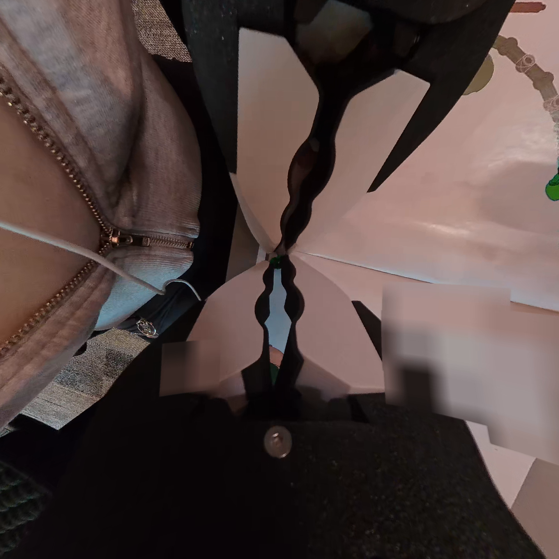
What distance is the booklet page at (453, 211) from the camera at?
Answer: around 4.8in
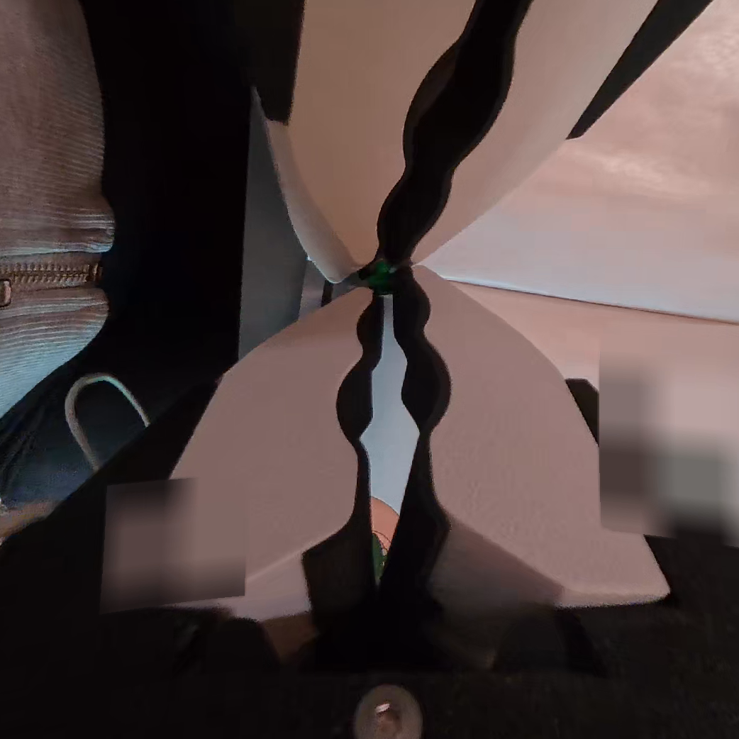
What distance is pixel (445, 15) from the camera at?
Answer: around 3.0in
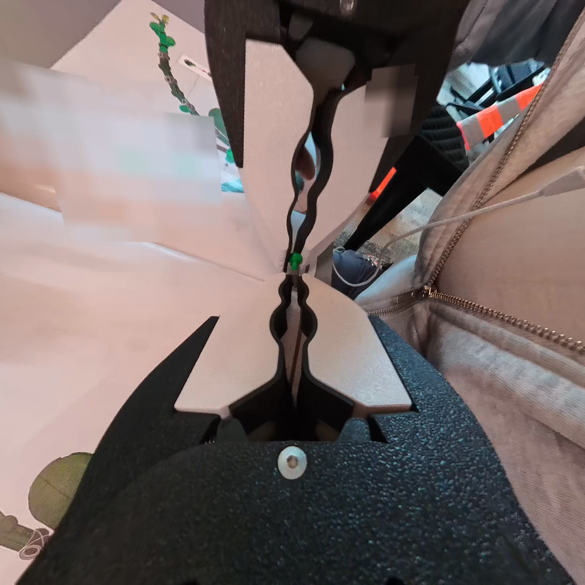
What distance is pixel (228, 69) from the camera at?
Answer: around 3.4in
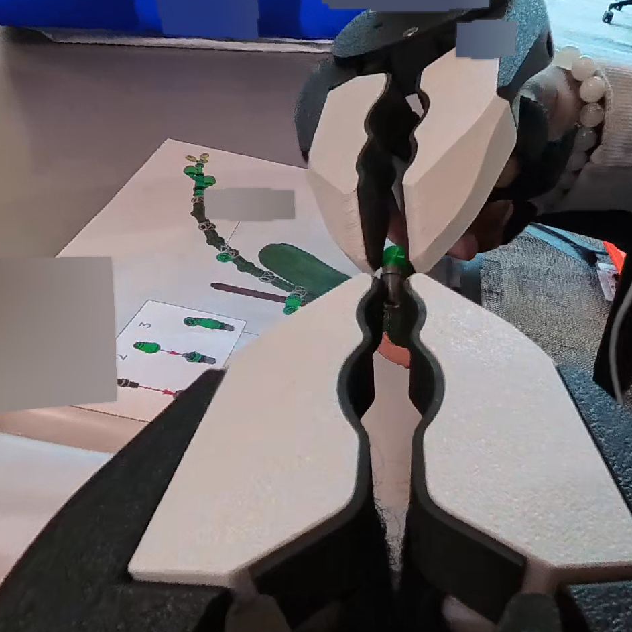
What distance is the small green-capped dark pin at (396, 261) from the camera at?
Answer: around 5.5in
